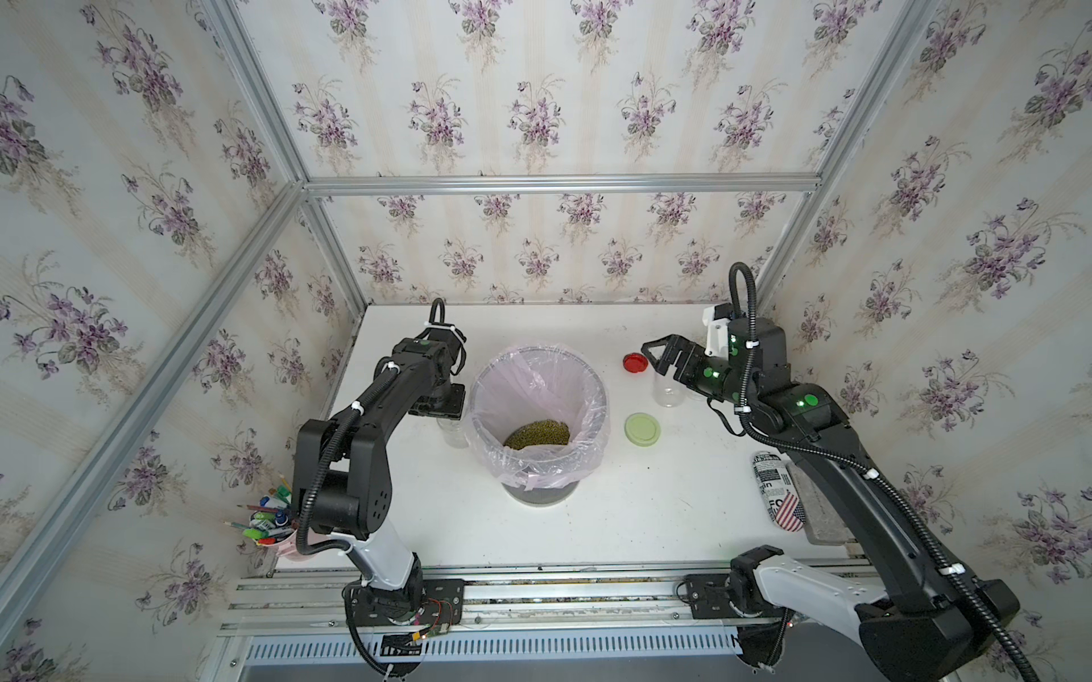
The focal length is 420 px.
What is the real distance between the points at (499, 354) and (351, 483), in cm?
35.6
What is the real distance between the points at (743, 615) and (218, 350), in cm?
103.5
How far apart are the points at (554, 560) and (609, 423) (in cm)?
30.5
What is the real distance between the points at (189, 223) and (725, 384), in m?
0.876
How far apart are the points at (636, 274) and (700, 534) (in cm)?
69.5
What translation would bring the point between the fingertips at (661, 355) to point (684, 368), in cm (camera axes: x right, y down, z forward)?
0.5, 1.7, -10.8
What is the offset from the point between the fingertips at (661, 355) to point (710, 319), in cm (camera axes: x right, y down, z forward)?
5.7, -6.0, -7.4
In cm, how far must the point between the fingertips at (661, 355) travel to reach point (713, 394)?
14.3
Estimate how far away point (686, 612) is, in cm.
73.9
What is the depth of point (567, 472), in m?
0.626
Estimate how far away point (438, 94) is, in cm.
85.0
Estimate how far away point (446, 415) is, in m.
0.804
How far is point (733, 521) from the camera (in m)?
0.844
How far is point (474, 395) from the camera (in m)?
0.732
